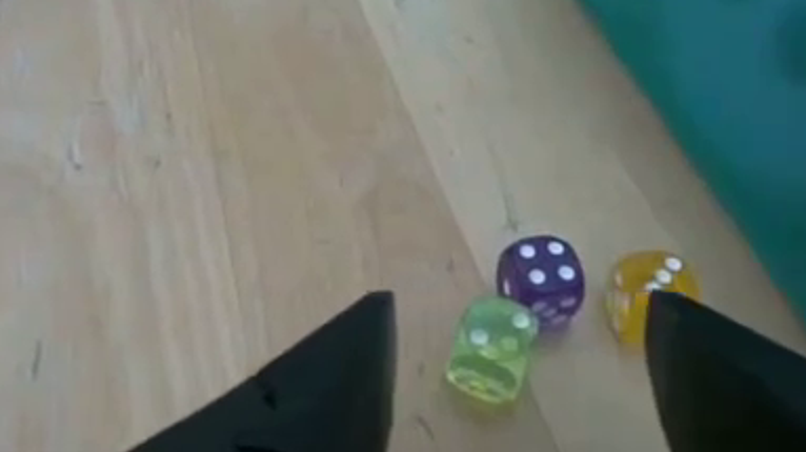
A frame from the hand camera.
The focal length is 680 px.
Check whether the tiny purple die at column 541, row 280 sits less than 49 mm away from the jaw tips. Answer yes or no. Yes
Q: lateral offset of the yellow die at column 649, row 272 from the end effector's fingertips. 27 mm to the right
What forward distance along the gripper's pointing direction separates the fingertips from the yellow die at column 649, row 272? About 25 mm
